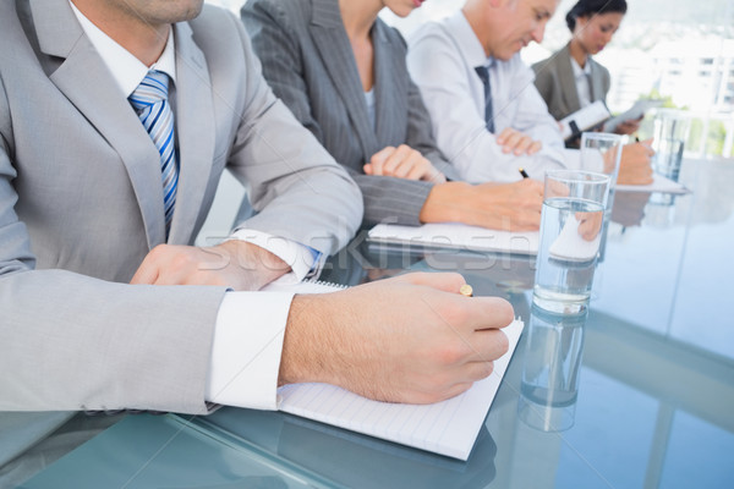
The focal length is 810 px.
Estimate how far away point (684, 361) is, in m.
0.621
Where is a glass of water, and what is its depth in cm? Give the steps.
Pixel: (569, 238)
Edge pixels: (559, 313), (580, 171)
Span in pixels = √((580 - 559)² + (313 - 171)²) = 144 px
Real span ≈ 12.4 cm
Distance = focal length × real span / span in pixels = 810 × 12.4 / 144 = 69.8 cm
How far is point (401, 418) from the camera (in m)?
0.516
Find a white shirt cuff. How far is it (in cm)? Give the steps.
Pixel: (247, 350)
Edge pixels: (236, 405), (259, 292)
Span in pixels = √((259 - 236)² + (405 - 292)²) = 115 px
Real span ≈ 7.6 cm
Distance = focal length × real span / span in pixels = 810 × 7.6 / 115 = 53.5 cm
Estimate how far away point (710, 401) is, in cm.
56.7
